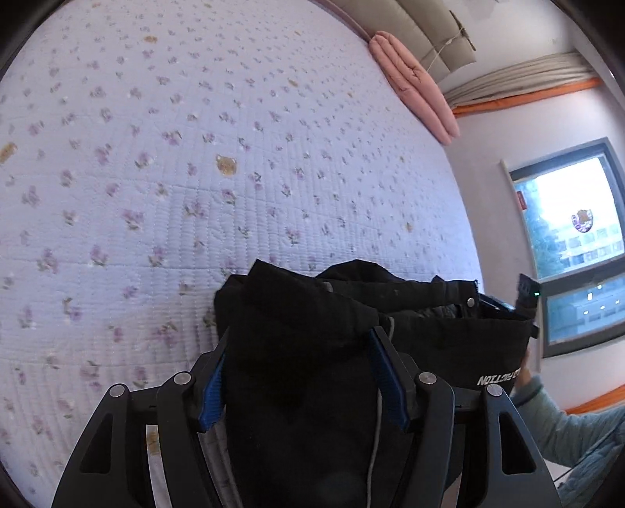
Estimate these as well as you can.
Can you see the lilac floral quilted bed? Answer: Yes.
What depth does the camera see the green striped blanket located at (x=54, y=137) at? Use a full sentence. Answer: I can't spot any green striped blanket.
Guess how far point (x=174, y=130) is from the lens. Use a full sentence. Answer: Measured from the camera, point (x=174, y=130) is 17.0 centimetres away.
